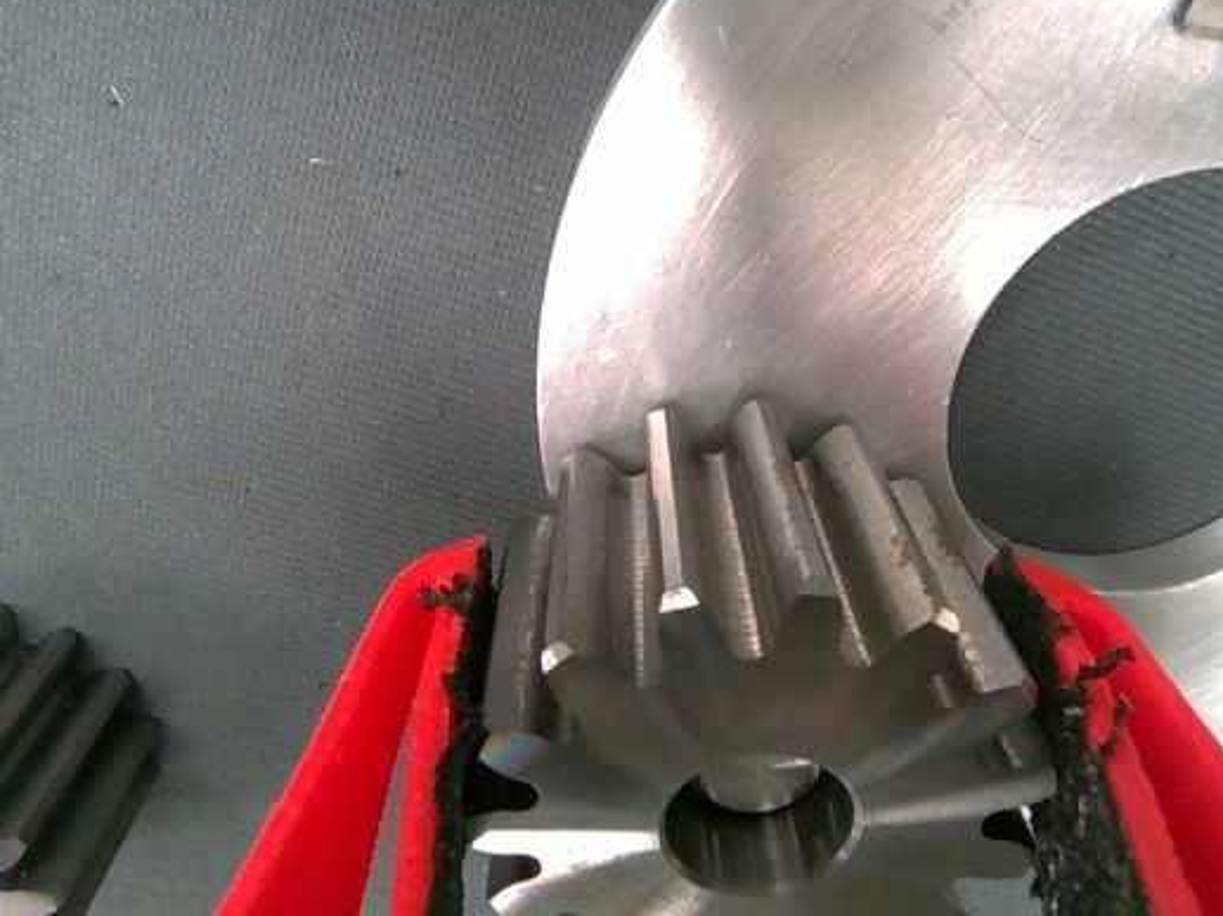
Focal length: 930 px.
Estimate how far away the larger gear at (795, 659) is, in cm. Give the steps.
True size ≈ 4.3 cm
Edge pixels: (490, 659), (1016, 659)
Size in pixels = 1016 - 490 = 526 px
Distance = focal length * true size / size in pixels = 930 * 4.3 / 526 = 7.6 cm
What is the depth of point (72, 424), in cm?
10.4
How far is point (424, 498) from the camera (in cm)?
10.9
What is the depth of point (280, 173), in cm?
9.3
